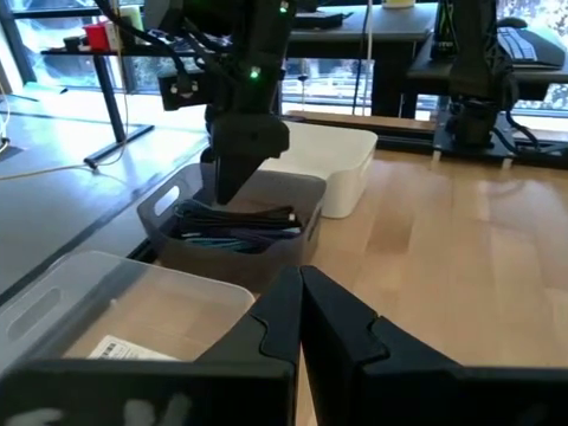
- depth of the point at (71, 297): 35.7 cm
- measured depth of the point at (121, 99): 384.1 cm
- the point at (52, 77) observed depth: 446.5 cm
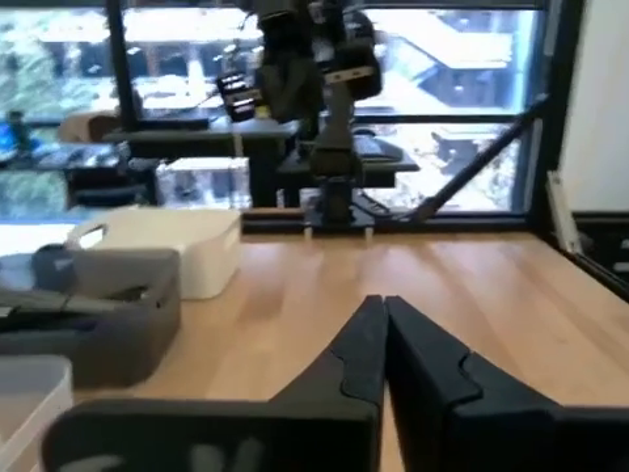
- depth of the point at (74, 287): 50.2 cm
- measured depth of the point at (299, 185): 108.5 cm
- the point at (191, 83) observed depth: 288.5 cm
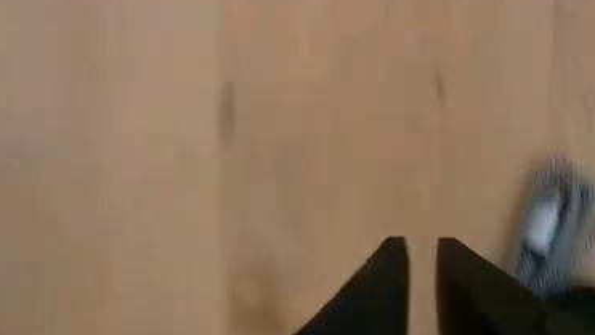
- depth of the point at (201, 242): 21.7 cm
- measured depth of the point at (196, 318): 22.1 cm
- the point at (183, 153) observed depth: 21.2 cm
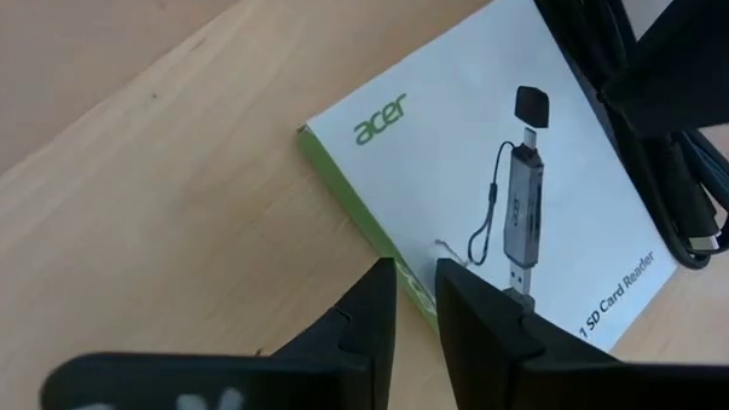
- depth of the point at (484, 376): 6.9 cm
- measured depth of the point at (663, 156): 13.9 cm
- the point at (11, 73) observed depth: 9.0 cm
